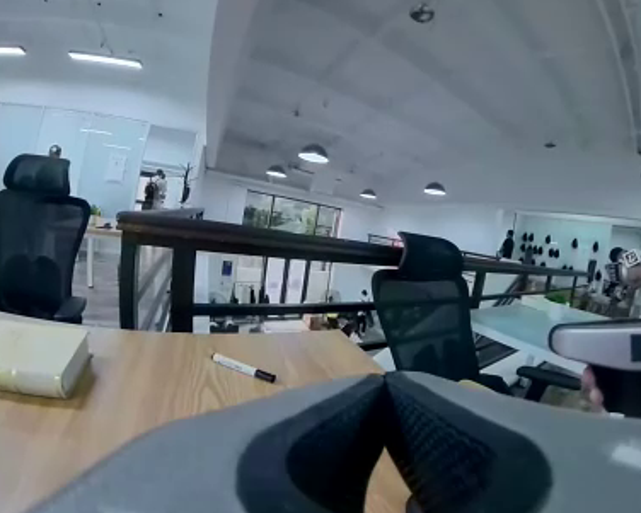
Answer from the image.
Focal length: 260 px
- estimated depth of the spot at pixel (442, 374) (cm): 77
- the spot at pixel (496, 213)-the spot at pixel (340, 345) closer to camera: spot at pixel (340, 345)
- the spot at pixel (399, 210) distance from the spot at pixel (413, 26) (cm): 412
